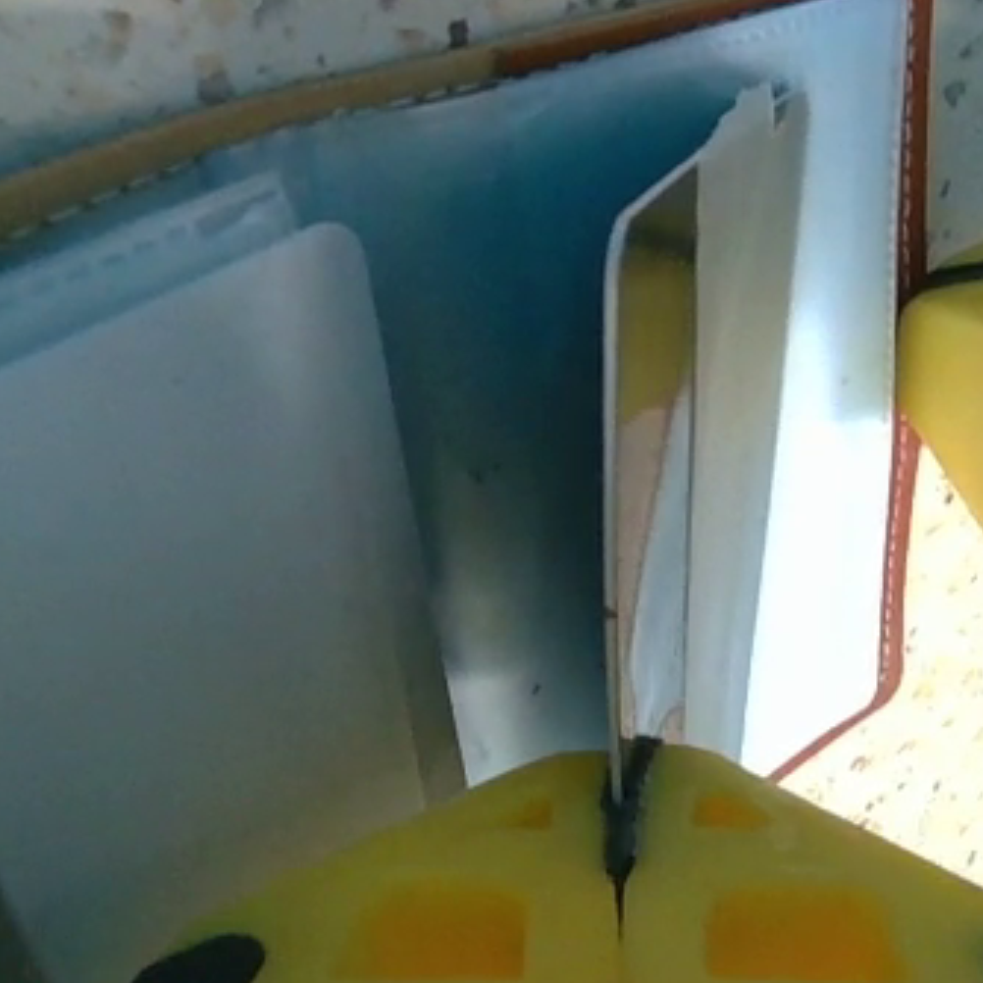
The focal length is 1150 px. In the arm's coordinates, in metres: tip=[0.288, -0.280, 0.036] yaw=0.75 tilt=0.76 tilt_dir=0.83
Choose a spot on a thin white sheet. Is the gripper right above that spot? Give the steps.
Thin white sheet: pixel (666, 457)
Going straight down, the gripper lands at: (470, 697)
Error right in the image ≈ 0.010 m
Error up in the image ≈ 0.028 m
Image right, in the arm's axes = (cos(yaw), sin(yaw)) = (cos(0.75), sin(0.75)) = (0.732, 0.682)
Image up, in the arm's axes = (-sin(yaw), cos(yaw)) = (-0.682, 0.732)
Move = error right · image right + error up · image up = 0.010 · (0.732, 0.682) + 0.028 · (-0.682, 0.732) = (-0.012, 0.027) m
Target = tip + move = (0.288, -0.280) + (-0.012, 0.027) = (0.276, -0.253) m
Distance to move = √((-0.012)² + 0.027²) = 0.030 m
Lined up (within 0.02 m)? 0.030 ≥ 0.02, so no
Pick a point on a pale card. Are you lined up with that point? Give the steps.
Pale card: pixel (107, 575)
Going straight down, the gripper lands at: (470, 697)
Error right in the image ≈ -0.029 m
Error up in the image ≈ 0.027 m
Image right, in the arm's axes = (cos(yaw), sin(yaw)) = (cos(0.75), sin(0.75)) = (0.732, 0.682)
Image up, in the arm's axes = (-sin(yaw), cos(yaw)) = (-0.682, 0.732)
Move = error right · image right + error up · image up = -0.029 · (0.732, 0.682) + 0.027 · (-0.682, 0.732) = (-0.040, 0.000) m
Target = tip + move = (0.288, -0.280) + (-0.040, 0.000) = (0.248, -0.280) m
Distance to move = √((-0.040)² + 0.000²) = 0.040 m
Lined up (within 0.02 m)? 0.040 ≥ 0.02, so no
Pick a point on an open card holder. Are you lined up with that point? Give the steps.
Open card holder: pixel (828, 281)
Going straight down, the gripper lands at: (470, 697)
Error right in the image ≈ 0.051 m
Error up in the image ≈ 0.029 m
Image right, in the arm's axes = (cos(yaw), sin(yaw)) = (cos(0.75), sin(0.75)) = (0.732, 0.682)
Image up, in the arm's axes = (-sin(yaw), cos(yaw)) = (-0.682, 0.732)
Move = error right · image right + error up · image up = 0.051 · (0.732, 0.682) + 0.029 · (-0.682, 0.732) = (0.018, 0.056) m
Target = tip + move = (0.288, -0.280) + (0.018, 0.056) = (0.306, -0.224) m
Distance to move = √(0.018² + 0.056²) = 0.059 m
Lined up (within 0.02 m)? 0.059 ≥ 0.02, so no
